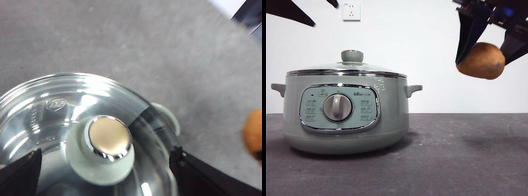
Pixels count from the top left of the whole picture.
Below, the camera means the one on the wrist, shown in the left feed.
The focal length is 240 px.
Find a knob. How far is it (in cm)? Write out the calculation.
Location: (103, 148)
Endpoints: (93, 117), (106, 184)
Size in pixels = sqrt((106 - 93)^2 + (184 - 117)^2) = 68 px
Actual size: about 6.3 cm
Depth = focal length * actual size / size in pixels = 240 * 6.3 / 68 = 22.2 cm
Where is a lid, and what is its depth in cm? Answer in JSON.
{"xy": [66, 149], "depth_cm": 23.2}
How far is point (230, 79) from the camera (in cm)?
67.7
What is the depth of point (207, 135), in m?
0.531
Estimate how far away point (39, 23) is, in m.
0.567
